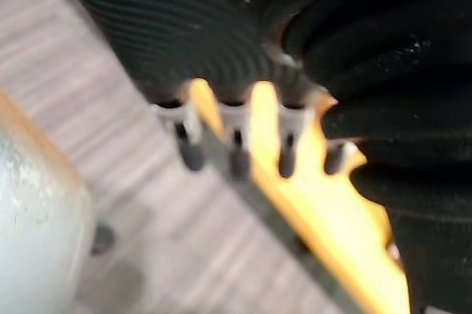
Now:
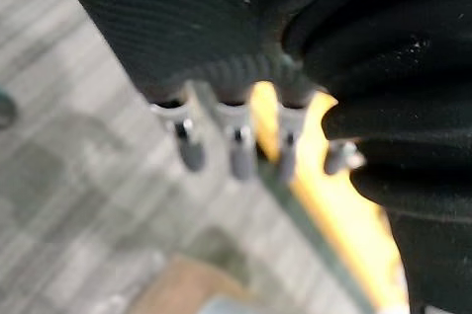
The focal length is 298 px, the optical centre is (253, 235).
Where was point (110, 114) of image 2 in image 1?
[181, 231]
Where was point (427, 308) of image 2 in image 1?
on the gripper
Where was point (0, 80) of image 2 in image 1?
[103, 216]
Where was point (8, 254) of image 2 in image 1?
out of view
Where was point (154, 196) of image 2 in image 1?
[214, 296]
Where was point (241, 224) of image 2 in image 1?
out of view
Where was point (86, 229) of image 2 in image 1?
out of view
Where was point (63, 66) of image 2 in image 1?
[148, 200]
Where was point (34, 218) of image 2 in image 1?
out of view
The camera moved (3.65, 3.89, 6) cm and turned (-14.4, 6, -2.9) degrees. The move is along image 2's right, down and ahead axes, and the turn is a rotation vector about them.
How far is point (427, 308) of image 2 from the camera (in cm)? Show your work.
In image 1: it moves with the camera, so can't triangulate
Estimated depth ≈ 7.0 cm
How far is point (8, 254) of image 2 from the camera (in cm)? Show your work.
In image 1: out of view, so can't triangulate
Estimated depth ≈ 42.8 cm
